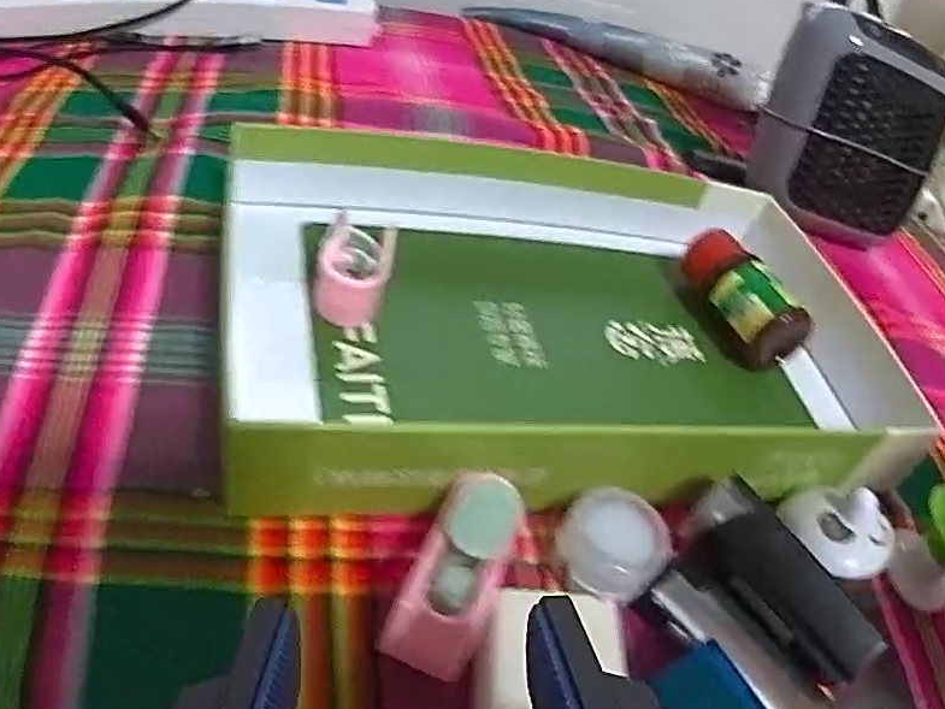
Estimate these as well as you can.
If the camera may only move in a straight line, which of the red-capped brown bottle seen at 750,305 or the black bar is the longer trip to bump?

The red-capped brown bottle

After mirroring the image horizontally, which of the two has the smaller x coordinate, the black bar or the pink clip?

The black bar

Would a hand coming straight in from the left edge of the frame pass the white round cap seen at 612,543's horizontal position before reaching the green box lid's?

No

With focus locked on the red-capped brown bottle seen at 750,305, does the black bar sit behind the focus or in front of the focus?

In front of the focus

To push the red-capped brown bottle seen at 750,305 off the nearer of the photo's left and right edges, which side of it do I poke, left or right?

Left

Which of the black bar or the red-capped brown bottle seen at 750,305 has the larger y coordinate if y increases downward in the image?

The black bar

